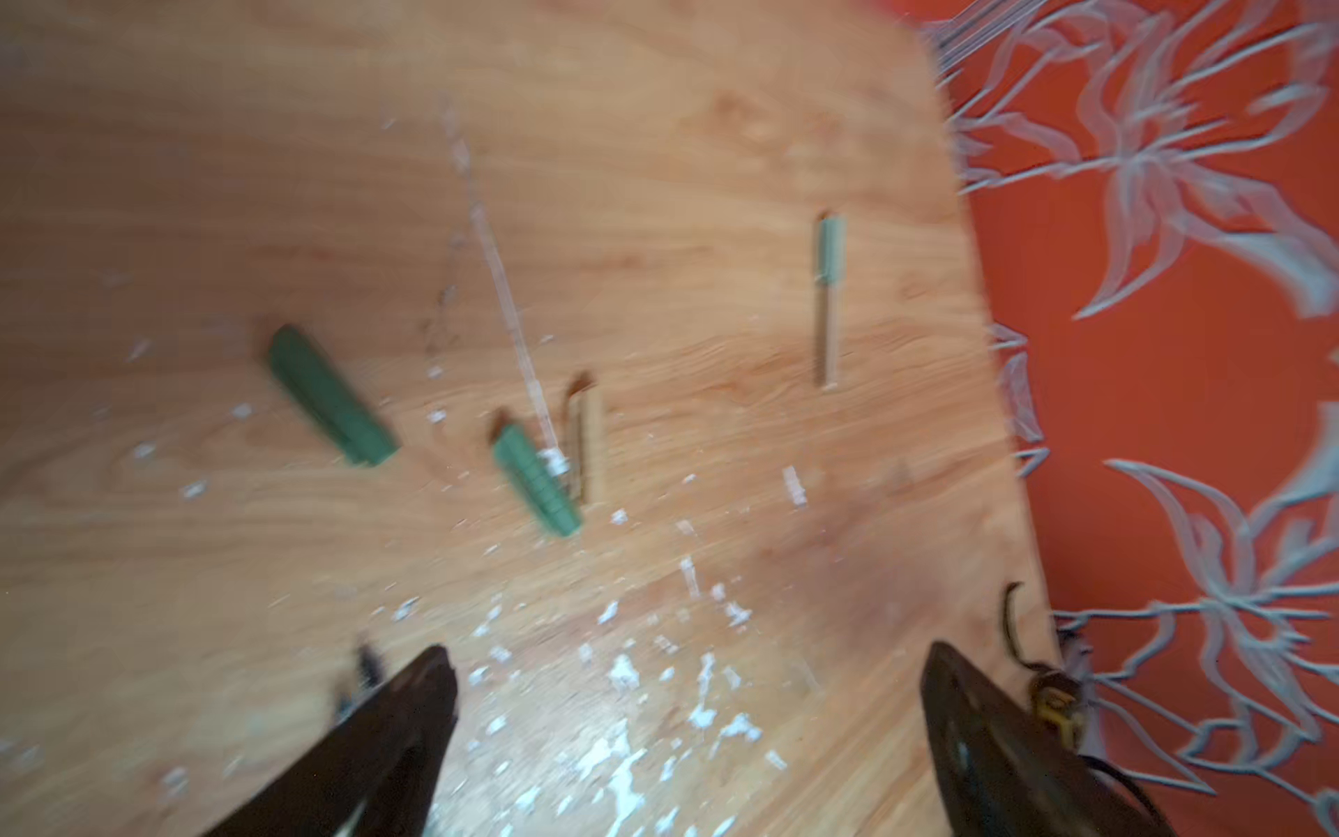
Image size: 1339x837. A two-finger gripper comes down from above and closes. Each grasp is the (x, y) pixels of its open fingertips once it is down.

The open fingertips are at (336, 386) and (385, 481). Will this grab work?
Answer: No

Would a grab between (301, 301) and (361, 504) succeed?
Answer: No

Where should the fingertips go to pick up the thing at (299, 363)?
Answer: [[245, 312], [408, 479]]

